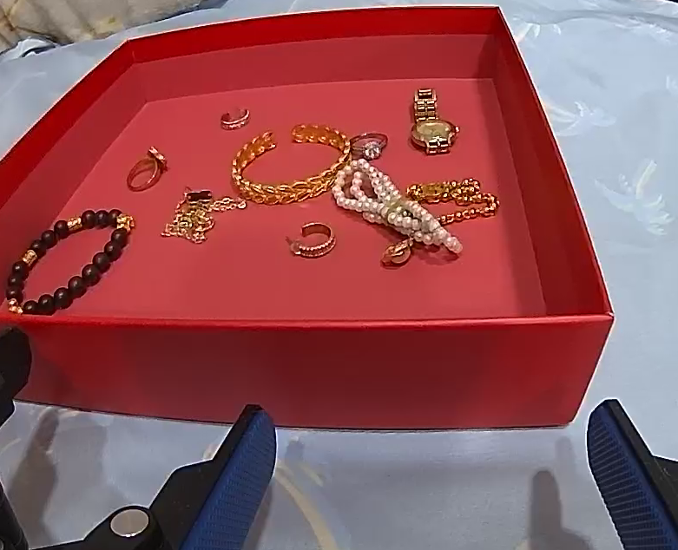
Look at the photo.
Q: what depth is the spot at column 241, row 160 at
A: Estimated at 10.4 in.
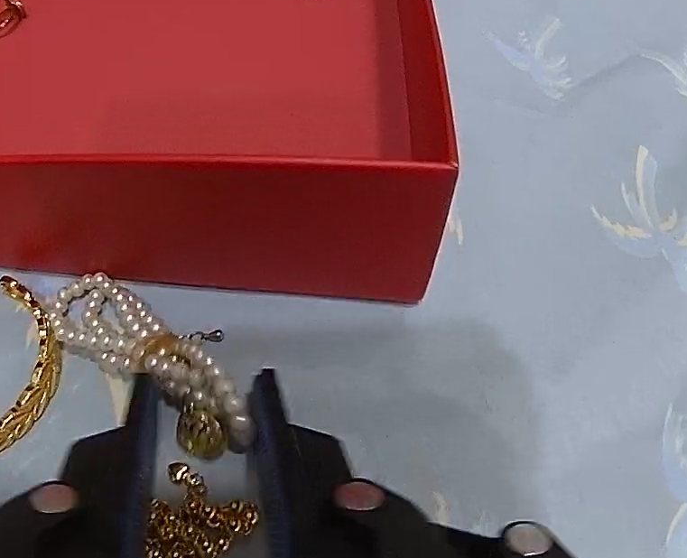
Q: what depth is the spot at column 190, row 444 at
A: Estimated at 4.7 in.
